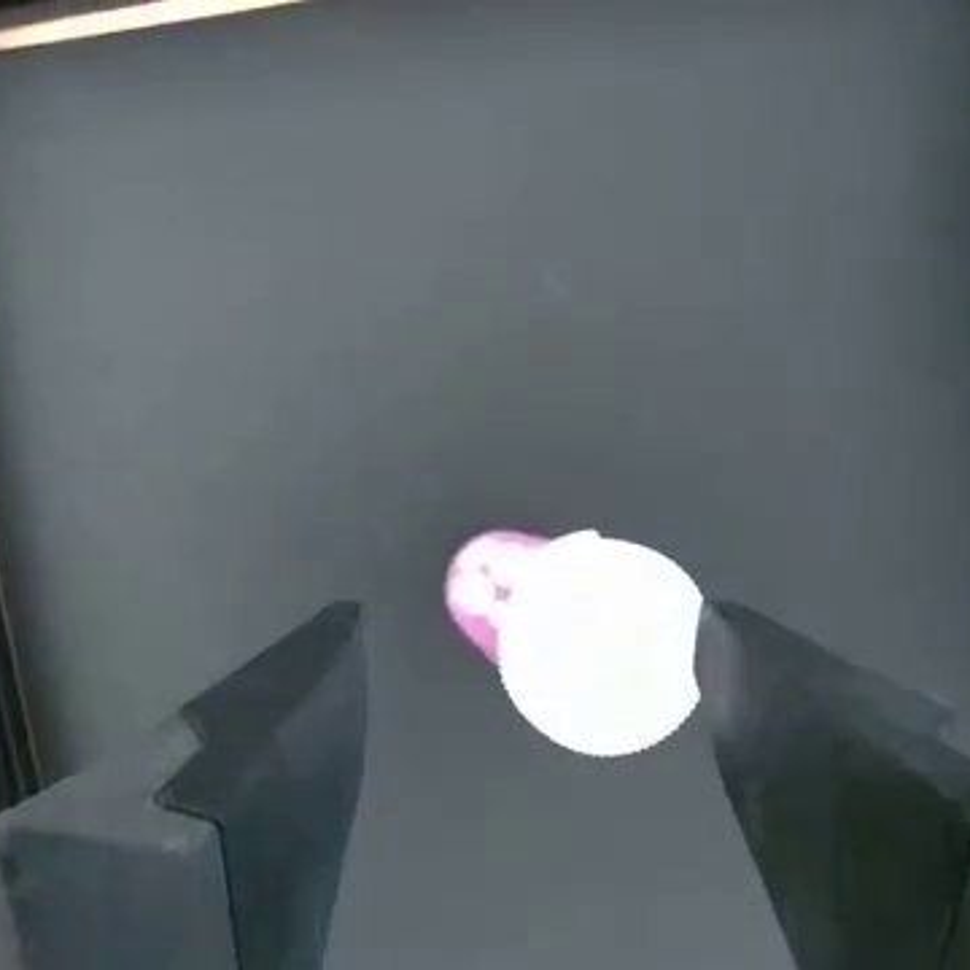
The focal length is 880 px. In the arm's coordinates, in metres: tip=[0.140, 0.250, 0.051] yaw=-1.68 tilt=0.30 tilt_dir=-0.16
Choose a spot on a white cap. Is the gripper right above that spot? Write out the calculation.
White cap: pixel (637, 685)
Where the gripper would land: (529, 645)
Error right in the image ≈ 0.011 m
Error up in the image ≈ -0.003 m
Image right, in the arm's axes = (cos(yaw), sin(yaw)) = (cos(-1.68), sin(-1.68)) = (-0.109, -0.994)
Image up, in the arm's axes = (-sin(yaw), cos(yaw)) = (0.994, -0.109)
Move = error right × image right + error up × image up = 0.011 × (-0.109, -0.994) + (-0.003) × (0.994, -0.109) = (-0.004, -0.011) m
New position = tip + move = (0.140, 0.250) + (-0.004, -0.011) = (0.136, 0.239) m
Length of the move = √((-0.004)² + (-0.011)²) = 0.012 m
Lined up (within 0.02 m)? 0.012 < 0.02, so yes
